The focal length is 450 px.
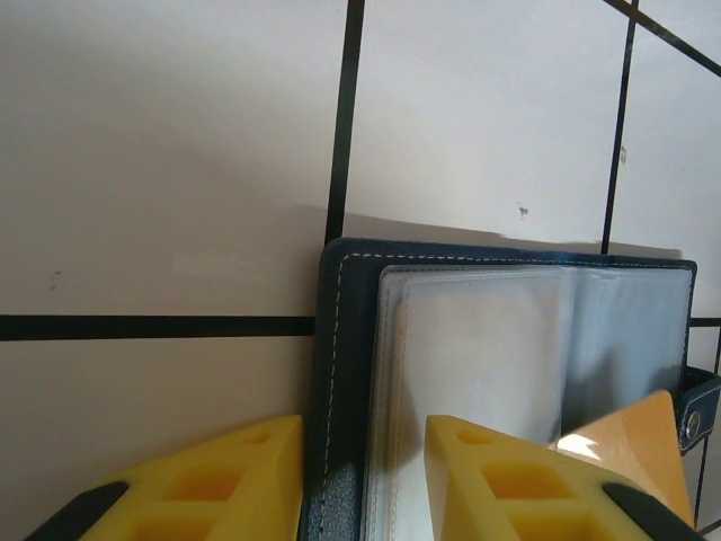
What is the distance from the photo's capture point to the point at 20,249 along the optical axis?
0.066 metres

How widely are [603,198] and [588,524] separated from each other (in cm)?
11.2

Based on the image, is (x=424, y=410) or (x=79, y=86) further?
(x=424, y=410)

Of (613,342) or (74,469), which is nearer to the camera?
(74,469)

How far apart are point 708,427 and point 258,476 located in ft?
0.573

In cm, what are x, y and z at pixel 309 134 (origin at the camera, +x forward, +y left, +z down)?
(8.8, 1.0, -2.7)

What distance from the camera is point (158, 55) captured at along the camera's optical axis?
7.3 centimetres

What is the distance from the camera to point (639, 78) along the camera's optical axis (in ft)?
0.478

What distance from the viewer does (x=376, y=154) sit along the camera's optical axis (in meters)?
0.097

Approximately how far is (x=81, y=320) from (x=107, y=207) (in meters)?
0.019

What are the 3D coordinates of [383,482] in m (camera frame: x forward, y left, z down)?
(0.093, -0.005, 0.044)

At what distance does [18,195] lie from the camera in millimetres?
66

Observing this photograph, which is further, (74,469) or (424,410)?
(424,410)

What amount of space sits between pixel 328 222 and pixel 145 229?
0.114 ft

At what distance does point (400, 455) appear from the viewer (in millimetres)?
94

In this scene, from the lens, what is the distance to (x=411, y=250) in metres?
0.093

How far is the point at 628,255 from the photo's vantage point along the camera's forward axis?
0.500 ft
